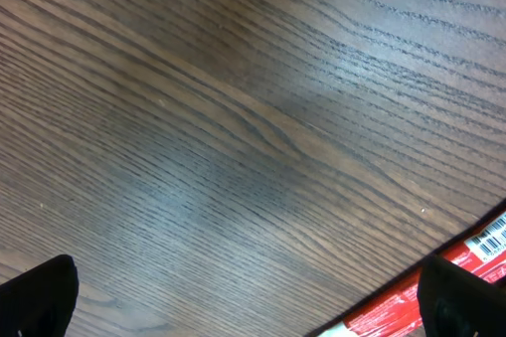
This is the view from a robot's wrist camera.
**Question:** How far from the tips of my gripper is the small barcode located at (503, 233), in inches?
**Answer:** From the fingertips, the distance to the small barcode located at (503, 233) comes to 6 in.

